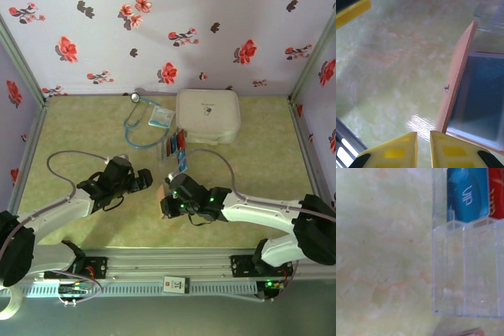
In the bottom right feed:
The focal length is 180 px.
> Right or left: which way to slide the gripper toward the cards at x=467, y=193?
right
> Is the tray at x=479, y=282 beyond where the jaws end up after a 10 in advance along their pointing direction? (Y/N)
N
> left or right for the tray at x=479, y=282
right
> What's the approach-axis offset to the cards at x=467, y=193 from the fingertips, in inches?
roughly 6.3 in
